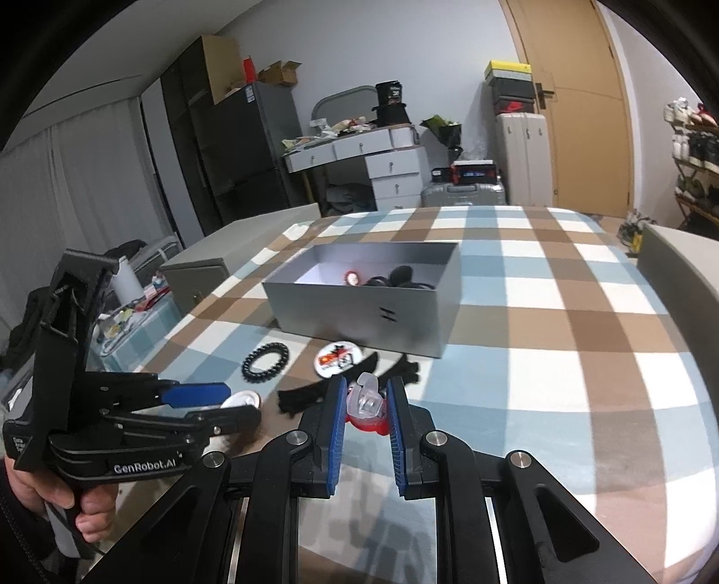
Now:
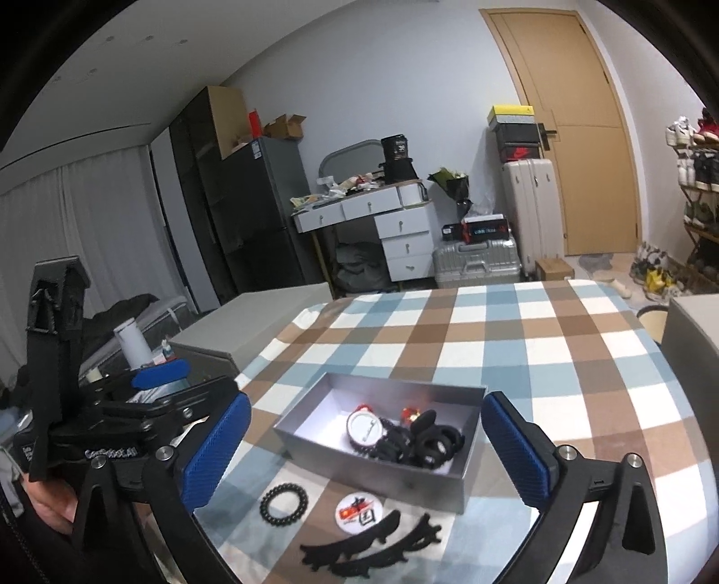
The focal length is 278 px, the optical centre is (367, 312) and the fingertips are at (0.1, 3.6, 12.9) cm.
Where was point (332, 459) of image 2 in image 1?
[316, 306]
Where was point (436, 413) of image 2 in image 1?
[412, 270]
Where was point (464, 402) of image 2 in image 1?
[438, 262]
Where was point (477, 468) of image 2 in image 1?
[452, 321]
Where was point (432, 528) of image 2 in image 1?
[411, 364]
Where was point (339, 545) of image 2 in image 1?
[316, 387]
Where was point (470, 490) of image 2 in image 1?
[447, 338]
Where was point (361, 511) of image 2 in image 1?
[340, 356]
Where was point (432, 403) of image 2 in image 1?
[410, 263]
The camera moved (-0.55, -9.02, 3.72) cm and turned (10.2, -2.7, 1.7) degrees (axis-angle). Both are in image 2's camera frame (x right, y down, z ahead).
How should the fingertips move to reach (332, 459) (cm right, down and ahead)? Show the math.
Same point in image 1: (316, 306)
Lens distortion: too large to triangulate
Depth by eye ≈ 21.1 cm
Right of the camera ≈ -3.0 cm
Down from the camera ≈ 12.5 cm
From the fingertips = (right, down, depth) - fingertips = (-3.0, 12.5, 21.1) - (0.1, 3.6, 12.9) = (-3.1, 8.9, 8.2) cm
Between the fingers? no
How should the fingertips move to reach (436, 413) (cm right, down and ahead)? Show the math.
Same point in image 1: (412, 270)
Lens distortion: too large to triangulate
Depth by eye ≈ 26.2 cm
Right of the camera ≈ 7.0 cm
Down from the camera ≈ 10.3 cm
From the fingertips = (right, down, depth) - fingertips = (7.0, 10.3, 26.2) - (0.1, 3.6, 12.9) = (6.9, 6.7, 13.3) cm
Between the fingers? no
